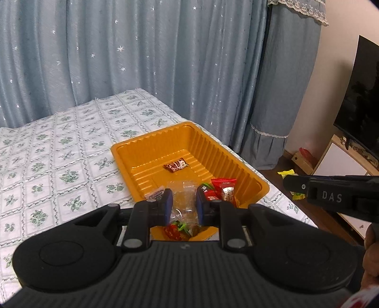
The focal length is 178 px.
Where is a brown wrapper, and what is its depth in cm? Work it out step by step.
Location: (176, 164)
Edge pixels: (167, 169), (186, 161)
Size in the image = √((186 - 167)² + (169 - 161)²) = 21 px
True size ≈ 4.8 cm
Depth = focal length · true size / size in the image = 178 · 4.8 / 21 = 40.7 cm
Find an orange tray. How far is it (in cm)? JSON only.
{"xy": [151, 144], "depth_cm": 42.1}
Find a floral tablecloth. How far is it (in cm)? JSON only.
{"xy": [59, 147], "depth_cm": 45.6}
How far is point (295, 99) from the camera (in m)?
1.084
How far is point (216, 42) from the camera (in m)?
1.022
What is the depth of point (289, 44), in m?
0.843
